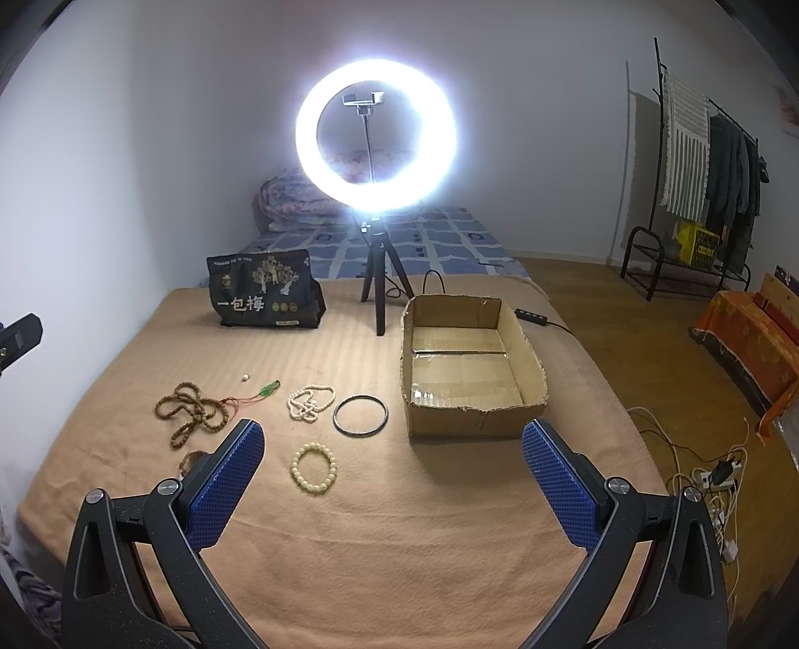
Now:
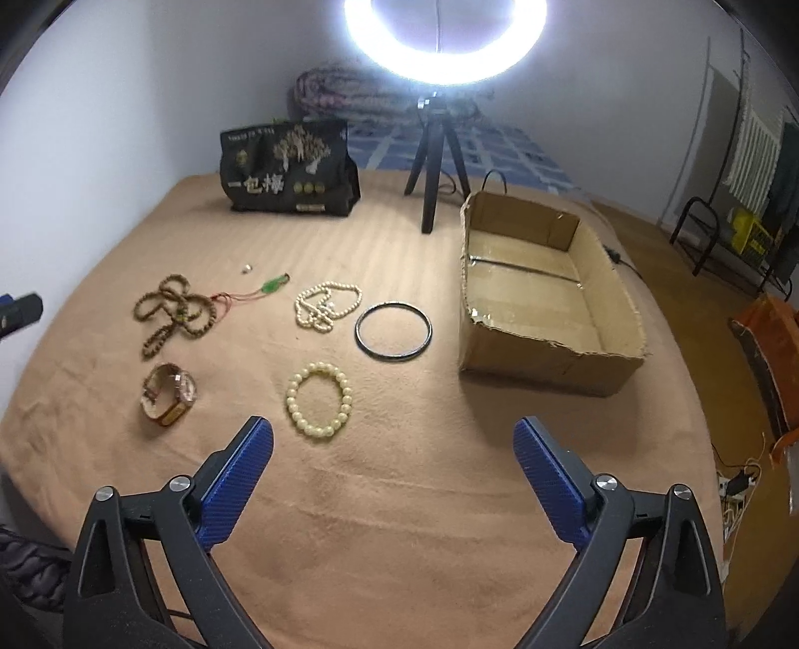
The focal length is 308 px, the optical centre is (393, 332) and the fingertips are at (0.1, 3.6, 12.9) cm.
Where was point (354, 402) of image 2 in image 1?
[338, 467]
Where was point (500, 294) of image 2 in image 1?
[437, 377]
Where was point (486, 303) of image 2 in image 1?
[426, 386]
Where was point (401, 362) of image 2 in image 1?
[368, 436]
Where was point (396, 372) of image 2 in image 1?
[365, 444]
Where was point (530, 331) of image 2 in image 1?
[456, 402]
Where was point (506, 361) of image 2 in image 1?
[436, 426]
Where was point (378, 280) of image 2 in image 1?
[346, 380]
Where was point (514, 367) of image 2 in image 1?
[444, 429]
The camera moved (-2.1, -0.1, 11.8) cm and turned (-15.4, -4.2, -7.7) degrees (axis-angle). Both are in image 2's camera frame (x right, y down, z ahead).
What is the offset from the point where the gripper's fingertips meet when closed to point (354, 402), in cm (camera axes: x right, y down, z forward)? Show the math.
In image 1: (338, 467)
Lens distortion: too large to triangulate
Depth: about 23.7 cm
Right of the camera: about -3.0 cm
Down from the camera: about 5.6 cm
Offset = (right, down, depth) - fingertips = (-3.0, 5.6, 23.7) - (0.1, 3.6, 12.9) = (-3.1, 2.0, 10.8) cm
Between the fingers? no
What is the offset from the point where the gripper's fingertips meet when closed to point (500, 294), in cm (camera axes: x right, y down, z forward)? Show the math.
In image 1: (437, 377)
Lens distortion: too large to triangulate
Depth: about 31.6 cm
Right of the camera: about 11.5 cm
Down from the camera: about -4.0 cm
Offset = (right, down, depth) - fingertips = (11.5, -4.0, 31.6) - (0.1, 3.6, 12.9) = (11.4, -7.6, 18.7) cm
Between the fingers? no
